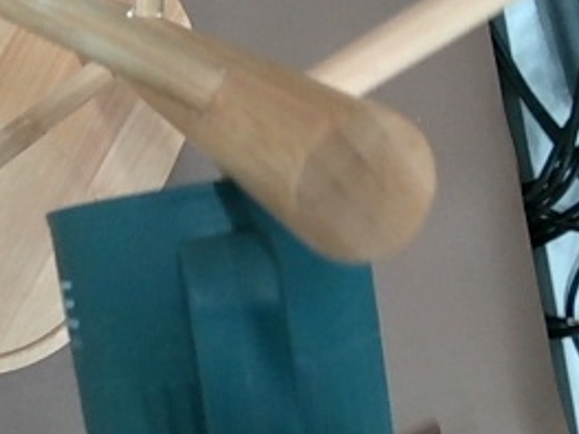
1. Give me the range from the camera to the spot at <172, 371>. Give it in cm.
The camera is 17.6cm from the spot at <172, 371>.
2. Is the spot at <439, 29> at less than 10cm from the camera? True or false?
False.
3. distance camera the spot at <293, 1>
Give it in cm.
It's roughly 42.0cm from the lens.
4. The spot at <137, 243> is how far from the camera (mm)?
Close to 177mm.
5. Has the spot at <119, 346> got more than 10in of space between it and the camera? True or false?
False.
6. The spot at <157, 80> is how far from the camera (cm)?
About 15.9cm.
